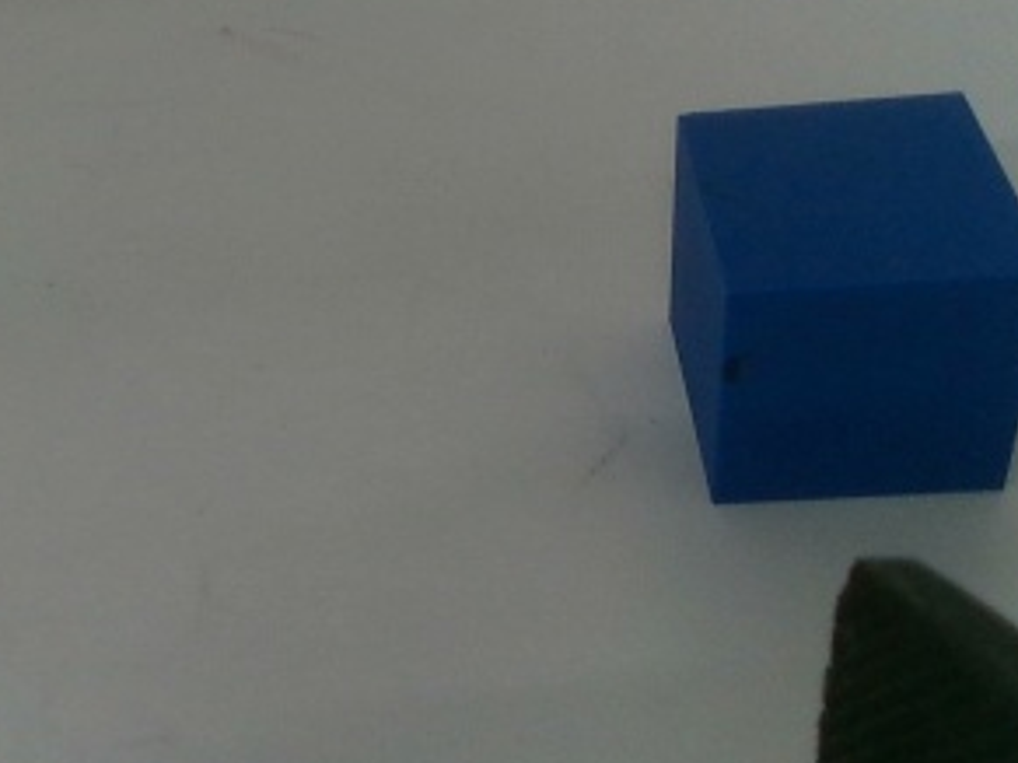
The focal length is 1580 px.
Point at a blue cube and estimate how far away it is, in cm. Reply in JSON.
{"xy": [858, 281], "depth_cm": 25.1}
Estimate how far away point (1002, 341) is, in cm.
25.6
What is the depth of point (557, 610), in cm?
26.9
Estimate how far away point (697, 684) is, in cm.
25.5
